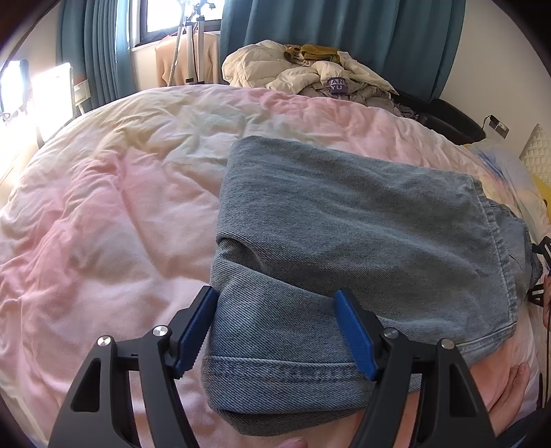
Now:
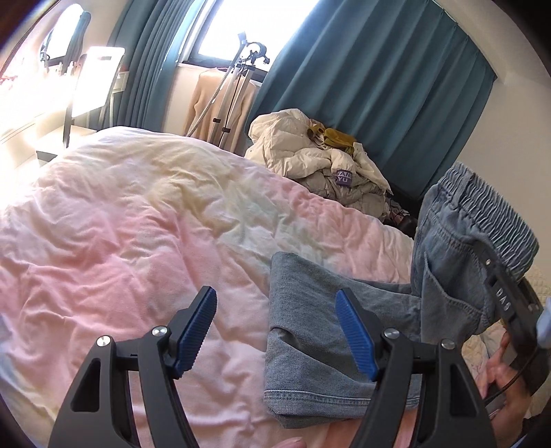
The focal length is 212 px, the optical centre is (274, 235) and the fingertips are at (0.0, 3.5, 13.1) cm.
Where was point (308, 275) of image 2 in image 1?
[281, 155]
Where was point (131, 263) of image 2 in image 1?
[67, 219]
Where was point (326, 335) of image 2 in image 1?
[319, 238]
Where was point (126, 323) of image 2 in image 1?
[49, 281]
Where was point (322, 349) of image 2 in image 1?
[310, 265]
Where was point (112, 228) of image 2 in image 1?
[59, 197]
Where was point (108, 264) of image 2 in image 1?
[50, 231]
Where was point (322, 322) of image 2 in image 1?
[309, 217]
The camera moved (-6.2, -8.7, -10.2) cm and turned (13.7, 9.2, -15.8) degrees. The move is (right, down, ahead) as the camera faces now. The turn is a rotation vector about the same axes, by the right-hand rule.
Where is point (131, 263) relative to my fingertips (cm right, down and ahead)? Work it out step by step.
In image 1: (67, 219)
Lens distortion: too large to triangulate
Estimated depth ≈ 21.7 cm
Right of the camera ≈ -17.9 cm
Down from the camera ≈ 3.5 cm
Offset = (right, down, depth) - fingertips = (-17.9, 3.5, 21.7) - (0.0, 3.5, 13.1) = (-17.9, 0.0, 8.6) cm
Is that point where the fingertips would close? no
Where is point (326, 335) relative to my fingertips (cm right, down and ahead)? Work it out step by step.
In image 1: (319, 238)
Lens distortion: too large to triangulate
Estimated depth ≈ 23.2 cm
Right of the camera ≈ 6.3 cm
Down from the camera ≈ 12.3 cm
Offset = (right, down, depth) - fingertips = (6.3, 12.3, 23.2) - (0.0, 3.5, 13.1) = (6.3, 8.8, 10.1) cm
Is that point where the fingertips would close? no
